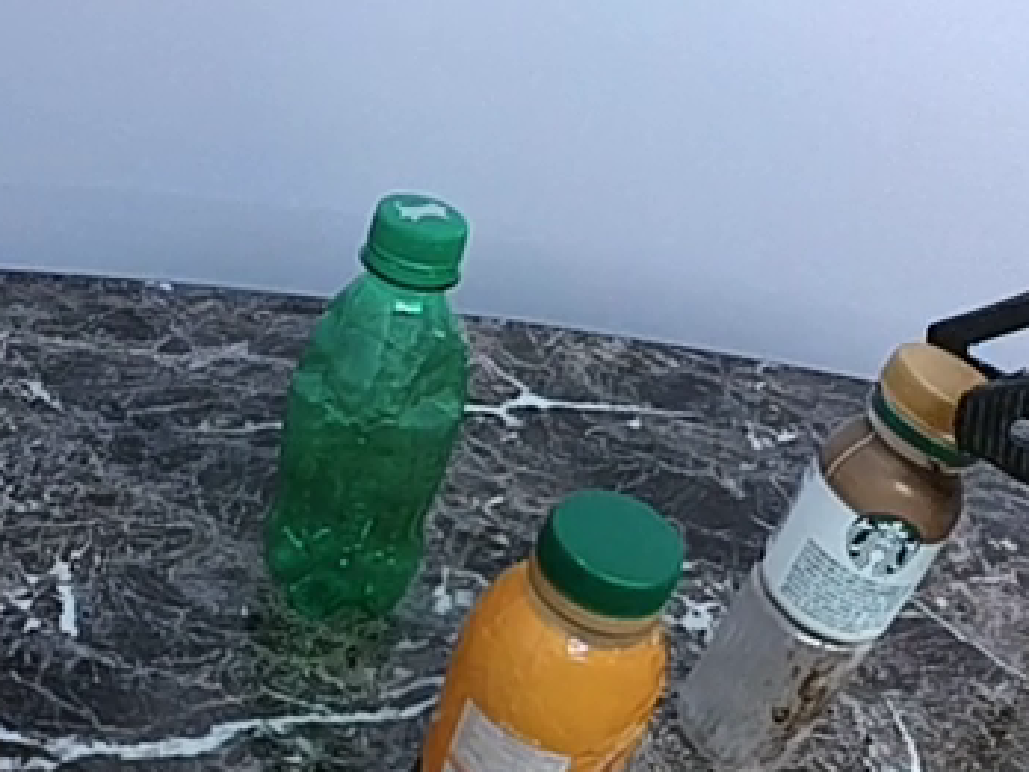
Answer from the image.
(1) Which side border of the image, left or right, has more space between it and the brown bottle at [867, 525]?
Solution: left
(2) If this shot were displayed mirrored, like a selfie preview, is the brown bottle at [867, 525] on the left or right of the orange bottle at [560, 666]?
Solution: left
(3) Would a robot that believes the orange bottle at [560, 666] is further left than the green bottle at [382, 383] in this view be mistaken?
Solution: yes
